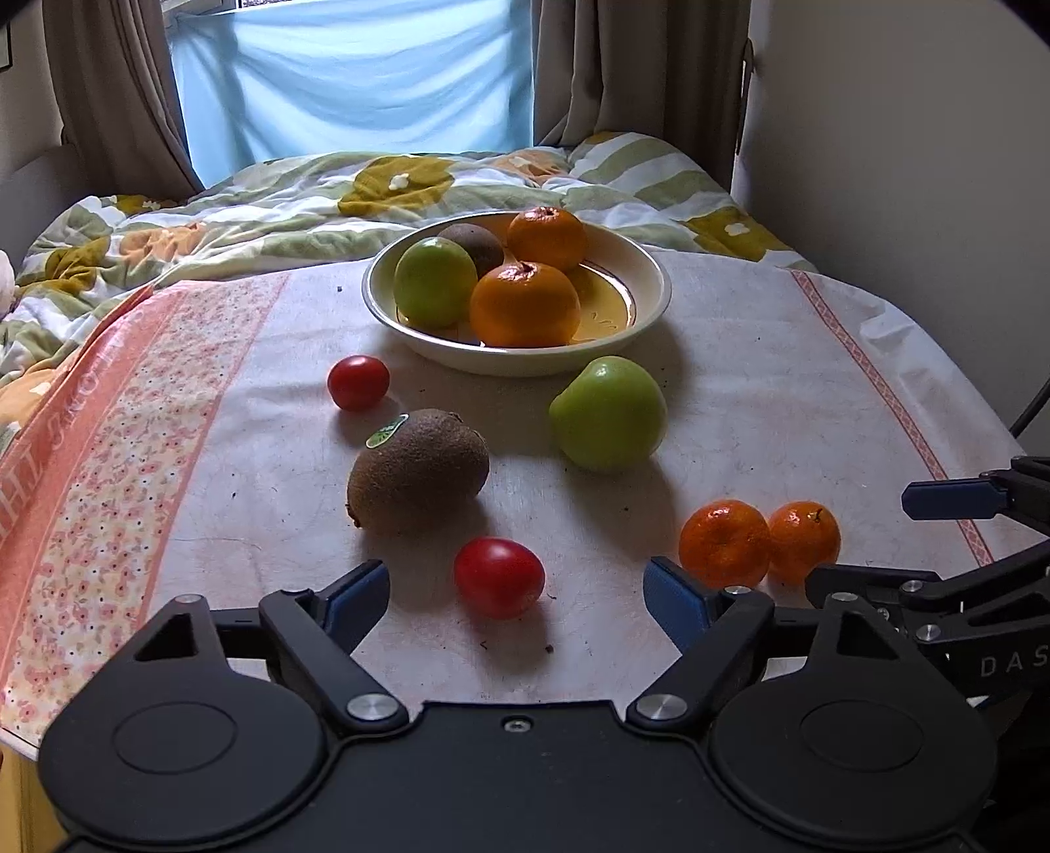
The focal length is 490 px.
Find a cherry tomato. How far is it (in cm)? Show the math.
Location: (497, 575)
Endpoints: (459, 551), (534, 601)
Apparent span = sqrt((534 - 459)^2 + (601 - 551)^2) = 90 px
Real span ≈ 3.4 cm
Distance from the camera = focal length * real span / apparent span = 490 * 3.4 / 90 = 18.5 cm
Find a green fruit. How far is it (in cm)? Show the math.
Location: (610, 418)
Endpoints: (570, 459), (651, 377)
Apparent span = sqrt((651 - 570)^2 + (459 - 377)^2) = 115 px
Real span ≈ 5.3 cm
Distance from the camera = focal length * real span / apparent span = 490 * 5.3 / 115 = 22.6 cm
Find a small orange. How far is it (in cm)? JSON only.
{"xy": [723, 543], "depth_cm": 17.6}
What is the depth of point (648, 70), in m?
0.960
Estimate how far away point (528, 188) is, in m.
0.837
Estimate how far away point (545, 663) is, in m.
0.174
